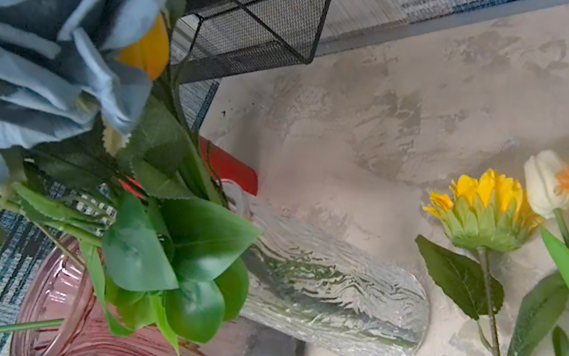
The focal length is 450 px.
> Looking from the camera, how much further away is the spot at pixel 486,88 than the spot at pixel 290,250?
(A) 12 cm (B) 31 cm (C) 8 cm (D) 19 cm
A
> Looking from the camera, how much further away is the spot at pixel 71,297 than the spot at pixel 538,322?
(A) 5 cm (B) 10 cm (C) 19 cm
B
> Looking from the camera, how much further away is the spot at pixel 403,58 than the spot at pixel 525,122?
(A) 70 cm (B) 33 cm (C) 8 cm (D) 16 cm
D
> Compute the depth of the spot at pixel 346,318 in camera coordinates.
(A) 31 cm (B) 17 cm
A
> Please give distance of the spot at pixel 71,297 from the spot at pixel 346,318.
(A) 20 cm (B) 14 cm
A
